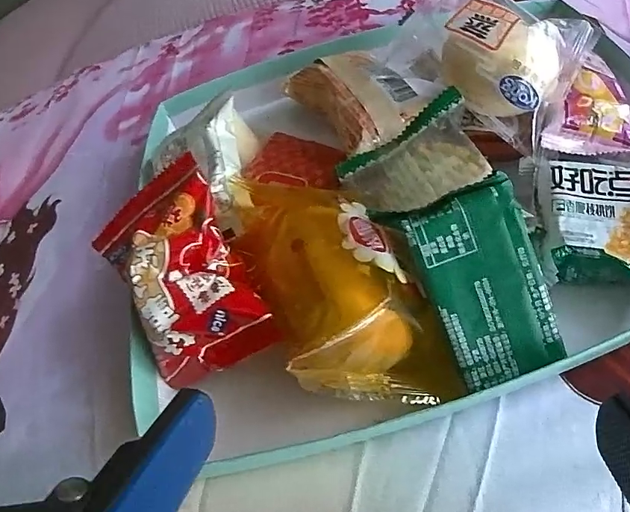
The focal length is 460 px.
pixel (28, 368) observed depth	244 millimeters
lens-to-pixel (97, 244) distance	208 millimeters
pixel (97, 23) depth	542 millimeters
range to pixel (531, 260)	147 millimeters
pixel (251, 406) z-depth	192 millimeters
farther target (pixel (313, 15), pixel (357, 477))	pixel (313, 15)
